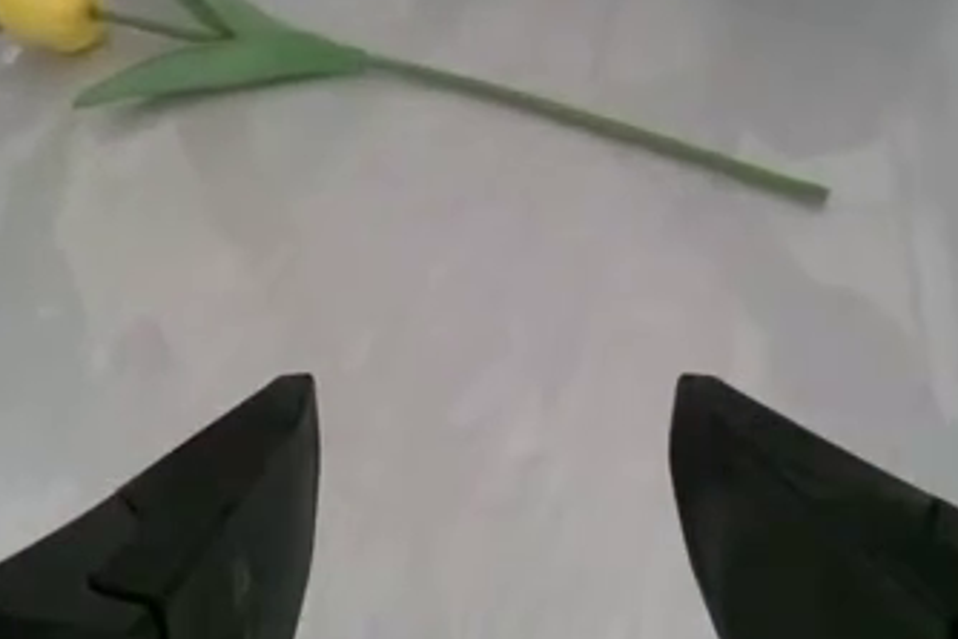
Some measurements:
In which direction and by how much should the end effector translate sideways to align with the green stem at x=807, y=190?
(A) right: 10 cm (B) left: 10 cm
(A)
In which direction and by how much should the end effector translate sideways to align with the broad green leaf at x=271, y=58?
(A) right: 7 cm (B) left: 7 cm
(B)
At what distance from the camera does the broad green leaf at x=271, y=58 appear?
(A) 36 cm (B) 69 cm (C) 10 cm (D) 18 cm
(A)
